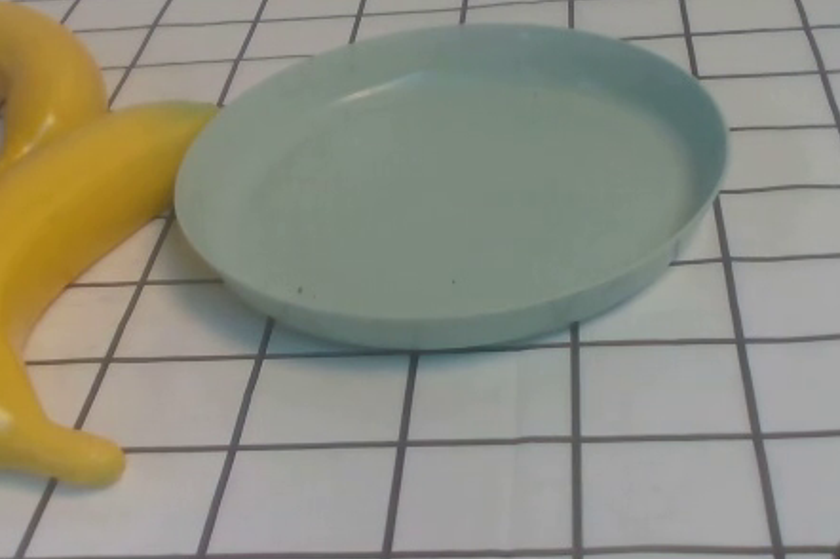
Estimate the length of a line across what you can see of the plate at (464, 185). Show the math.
True span: about 18.1 cm
Edges: (175, 203), (724, 171)
Span in pixels = sqrt((724 - 175)^2 + (203 - 171)^2) = 550 px
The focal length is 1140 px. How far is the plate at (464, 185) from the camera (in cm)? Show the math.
Depth = focal length * true span / span in pixels = 1140 * 18.1 / 550 = 37.5 cm
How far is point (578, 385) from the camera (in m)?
0.331
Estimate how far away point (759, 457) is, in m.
0.306
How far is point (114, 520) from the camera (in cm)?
30.3
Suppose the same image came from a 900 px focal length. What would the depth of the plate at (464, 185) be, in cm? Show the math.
Depth = focal length * true span / span in pixels = 900 * 18.1 / 550 = 29.6 cm
